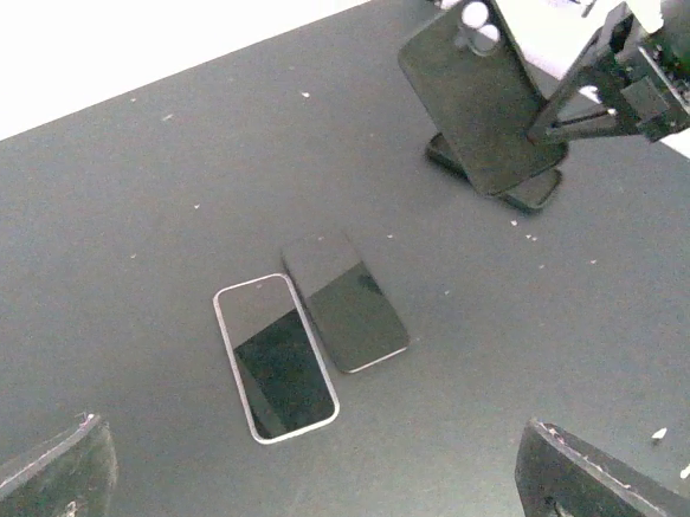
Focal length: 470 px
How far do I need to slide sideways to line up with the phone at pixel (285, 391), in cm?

left 2.6 centimeters

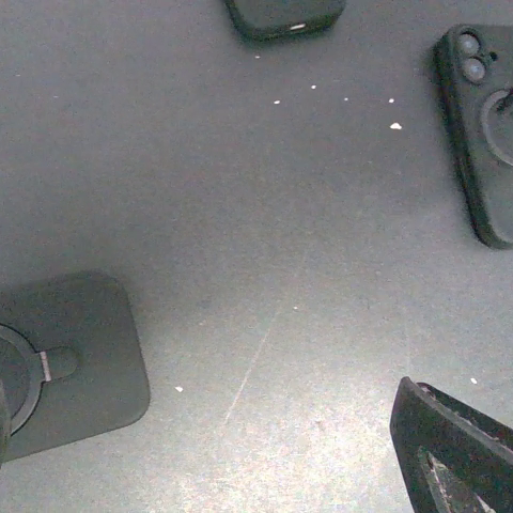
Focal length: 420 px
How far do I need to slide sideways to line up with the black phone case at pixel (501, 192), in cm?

right 18.5 centimeters

